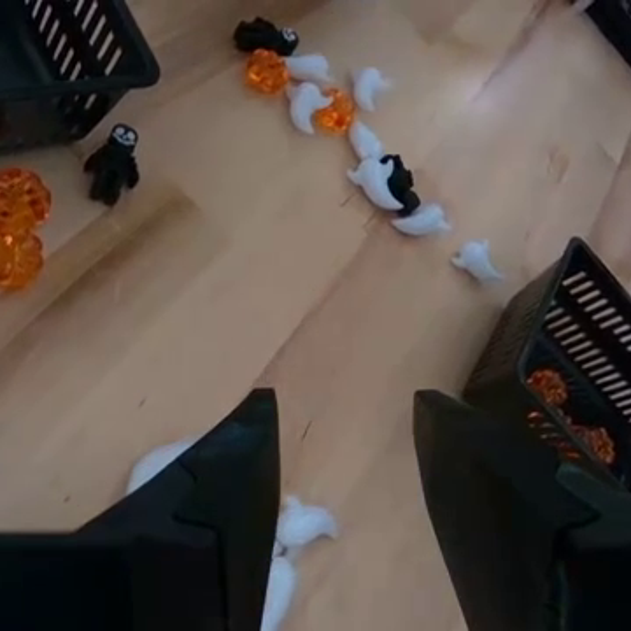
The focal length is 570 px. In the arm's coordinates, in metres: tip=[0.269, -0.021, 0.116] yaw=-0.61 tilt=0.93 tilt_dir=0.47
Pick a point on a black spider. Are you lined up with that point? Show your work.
Black spider: at (113, 165)
Where the gripper would land if lowered vertically: (152, 497)
Gap right in the image ≈ -0.035 m
Gap up in the image ≈ 0.125 m
Image right, in the arm's axes = (cos(yaw), sin(yaw)) = (cos(-0.61), sin(-0.61)) = (0.820, -0.573)
Image up, in the arm's axes = (-sin(yaw), cos(yaw)) = (0.573, 0.820)
Move = gap right * image right + gap up * image up = -0.035 * (0.820, -0.573) + 0.125 * (0.573, 0.820) = (0.043, 0.123) m
Target = tip + move = (0.269, -0.021) + (0.043, 0.123) = (0.312, 0.102) m
Distance to move = sqrt(0.043^2 + 0.123^2) = 0.130 m
Lined up (within 0.02 m)? 0.130 >= 0.02, so no
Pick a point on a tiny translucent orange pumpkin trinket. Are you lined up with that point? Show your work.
Tiny translucent orange pumpkin trinket: at (269, 76)
Where the gripper would land if lowered vertically: (152, 497)
Gap right in the image ≈ 0.032 m
Gap up in the image ≈ 0.213 m
Image right, in the arm's axes = (cos(yaw), sin(yaw)) = (cos(-0.61), sin(-0.61)) = (0.820, -0.573)
Image up, in the arm's axes = (-sin(yaw), cos(yaw)) = (0.573, 0.820)
Move = gap right * image right + gap up * image up = 0.032 * (0.820, -0.573) + 0.213 * (0.573, 0.820) = (0.148, 0.156) m
Target = tip + move = (0.269, -0.021) + (0.148, 0.156) = (0.417, 0.135) m
Distance to move = sqrt(0.148^2 + 0.156^2) = 0.215 m
Lined up (within 0.02 m)? 0.215 >= 0.02, so no
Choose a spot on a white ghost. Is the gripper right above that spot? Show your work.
White ghost: at (428, 221)
Where the gripper would land if lowered vertically: (152, 497)
Gap right in the image ≈ 0.134 m
Gap up in the image ≈ 0.157 m
Image right, in the arm's axes = (cos(yaw), sin(yaw)) = (cos(-0.61), sin(-0.61)) = (0.820, -0.573)
Image up, in the arm's axes = (-sin(yaw), cos(yaw)) = (0.573, 0.820)
Move = gap right * image right + gap up * image up = 0.134 * (0.820, -0.573) + 0.157 * (0.573, 0.820) = (0.200, 0.052) m
Target = tip + move = (0.269, -0.021) + (0.200, 0.052) = (0.469, 0.031) m
Distance to move = sqrt(0.200^2 + 0.052^2) = 0.207 m
Lined up (within 0.02 m)? 0.207 >= 0.02, so no
